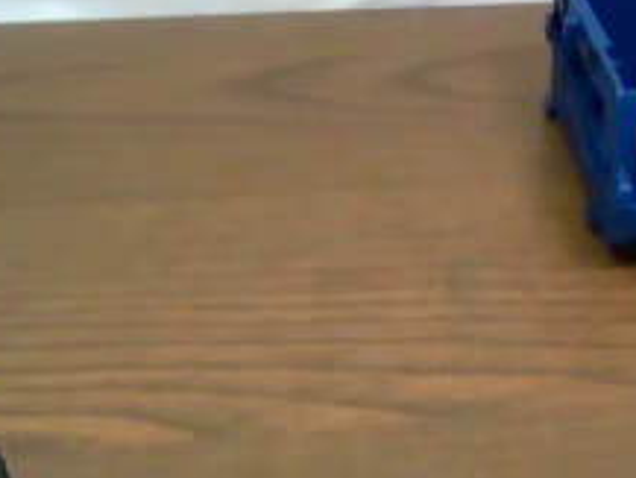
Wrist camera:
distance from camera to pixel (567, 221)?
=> The depth is 41.0 centimeters.
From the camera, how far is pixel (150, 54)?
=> Approximately 56.8 centimeters.
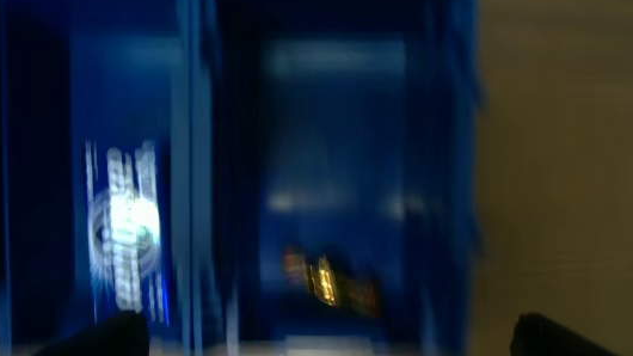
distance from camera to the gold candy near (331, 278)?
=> The depth is 21.5 centimeters.
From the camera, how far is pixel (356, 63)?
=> Approximately 21.6 centimeters.
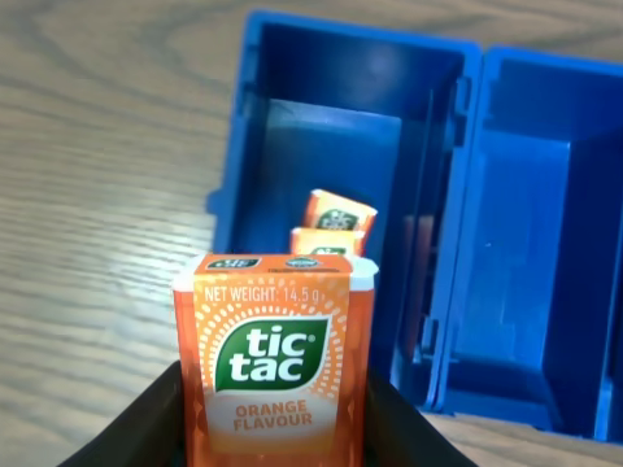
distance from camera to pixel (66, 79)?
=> The depth is 24.8 centimeters.
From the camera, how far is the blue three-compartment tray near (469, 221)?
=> Approximately 17.8 centimeters.
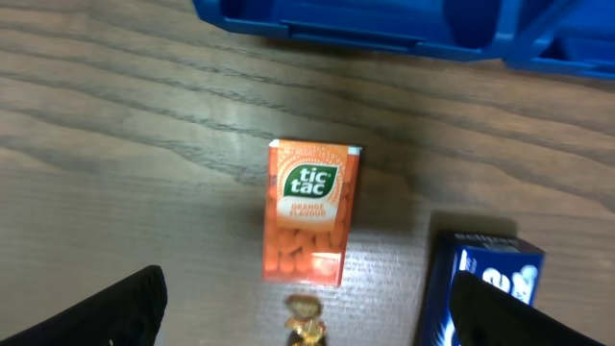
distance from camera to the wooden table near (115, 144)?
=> The depth is 14.6 centimeters.
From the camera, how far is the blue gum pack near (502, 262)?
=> Approximately 12.7 centimeters.
